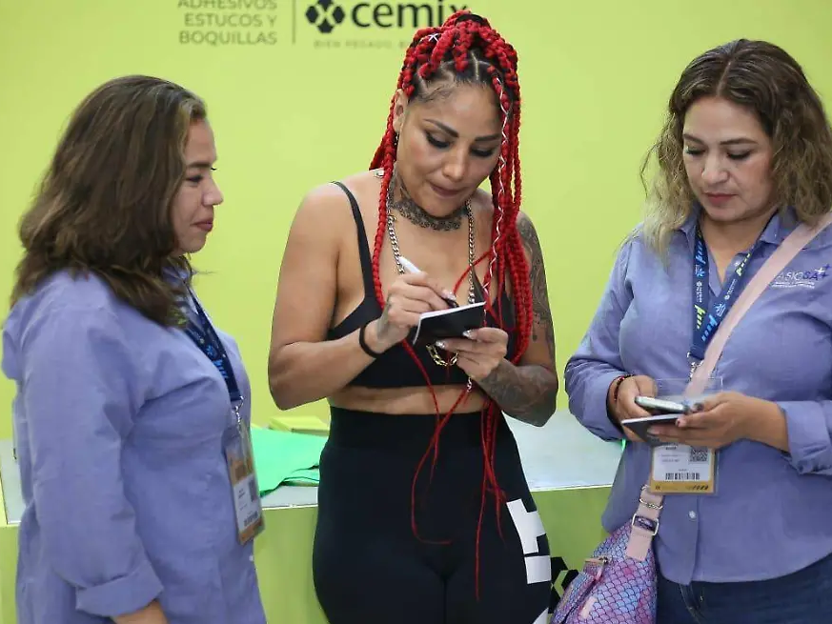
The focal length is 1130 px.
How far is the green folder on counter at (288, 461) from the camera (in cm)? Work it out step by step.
Opposite edges: (251, 440), (326, 440)
Actual span ≈ 17.2 cm
Span in the image = 326 - 251 = 75 px
Depth = focal length * actual span / span in the image = 1130 * 17.2 / 75 = 259.1 cm
